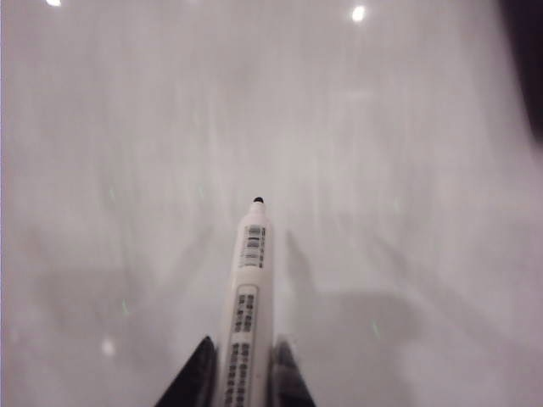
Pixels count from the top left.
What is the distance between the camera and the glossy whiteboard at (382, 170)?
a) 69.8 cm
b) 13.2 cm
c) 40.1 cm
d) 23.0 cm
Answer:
d) 23.0 cm
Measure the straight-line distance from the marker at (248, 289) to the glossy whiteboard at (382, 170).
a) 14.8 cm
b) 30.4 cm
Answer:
a) 14.8 cm
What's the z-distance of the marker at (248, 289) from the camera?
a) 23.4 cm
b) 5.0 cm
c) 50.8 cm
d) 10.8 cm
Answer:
d) 10.8 cm
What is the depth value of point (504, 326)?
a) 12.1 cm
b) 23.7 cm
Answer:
b) 23.7 cm
